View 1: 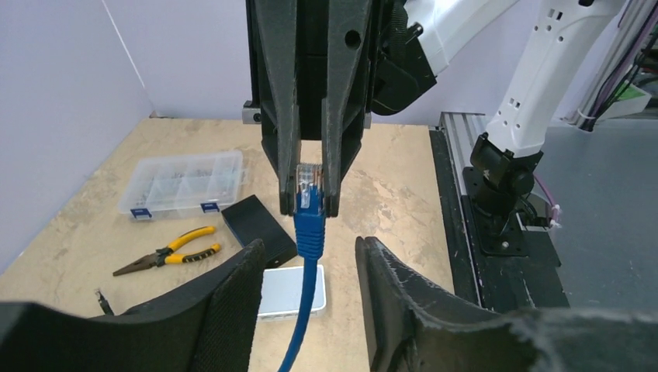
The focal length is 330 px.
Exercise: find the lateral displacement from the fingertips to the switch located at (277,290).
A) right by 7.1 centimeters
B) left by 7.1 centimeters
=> B
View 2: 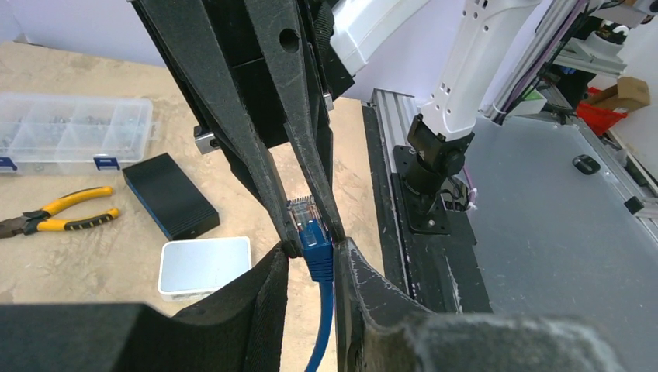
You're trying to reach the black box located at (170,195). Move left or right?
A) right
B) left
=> B
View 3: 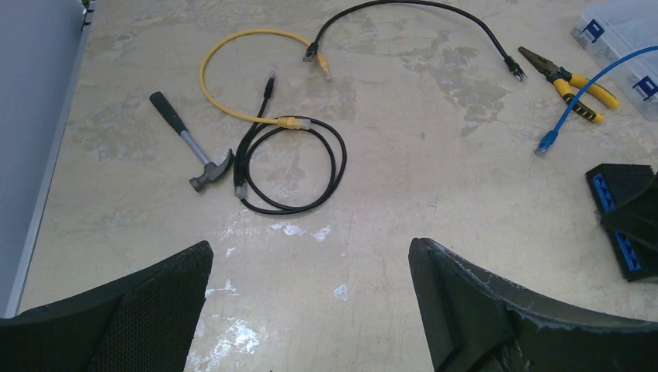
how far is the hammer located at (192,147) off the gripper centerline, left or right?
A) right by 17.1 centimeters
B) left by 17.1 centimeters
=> B
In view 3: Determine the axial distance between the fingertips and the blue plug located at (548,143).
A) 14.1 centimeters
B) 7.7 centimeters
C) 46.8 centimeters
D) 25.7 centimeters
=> D
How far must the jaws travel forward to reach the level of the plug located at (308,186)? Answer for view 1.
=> 1.3 centimeters.
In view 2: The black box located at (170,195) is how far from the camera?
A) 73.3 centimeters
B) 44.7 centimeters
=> B
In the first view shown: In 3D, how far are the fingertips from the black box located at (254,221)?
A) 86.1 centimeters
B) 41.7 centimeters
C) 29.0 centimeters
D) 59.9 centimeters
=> B
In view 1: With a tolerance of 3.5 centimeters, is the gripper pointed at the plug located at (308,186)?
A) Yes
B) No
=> A
